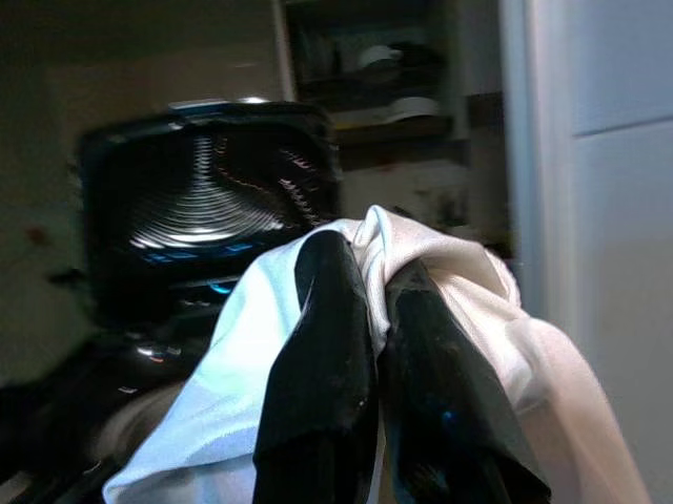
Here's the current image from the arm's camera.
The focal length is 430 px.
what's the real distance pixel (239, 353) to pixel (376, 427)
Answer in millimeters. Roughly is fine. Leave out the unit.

50

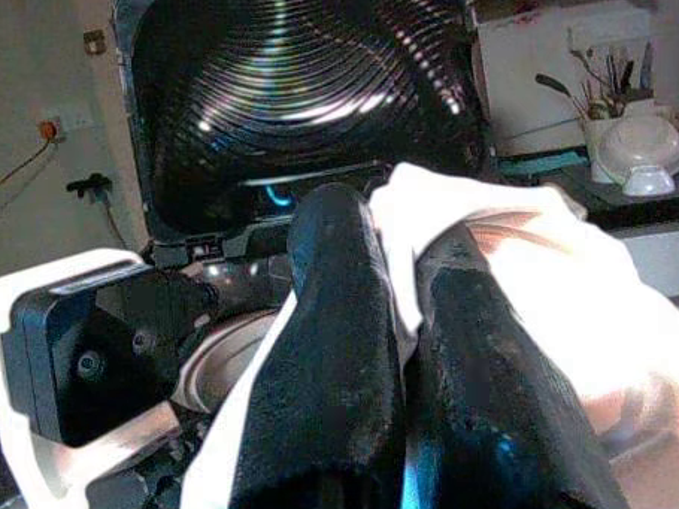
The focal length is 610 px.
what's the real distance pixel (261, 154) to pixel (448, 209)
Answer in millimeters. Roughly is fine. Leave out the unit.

597

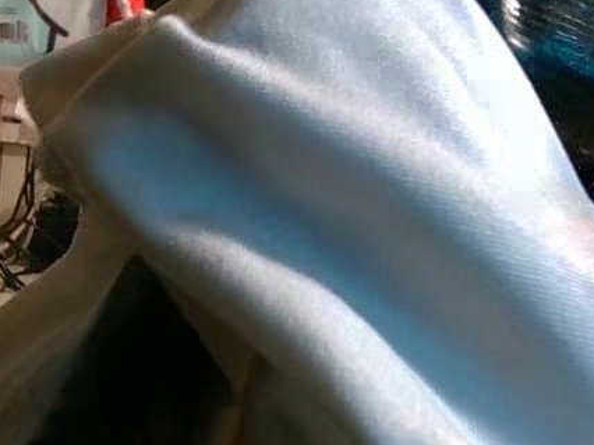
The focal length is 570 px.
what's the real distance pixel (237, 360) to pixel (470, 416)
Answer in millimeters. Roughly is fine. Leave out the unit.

26

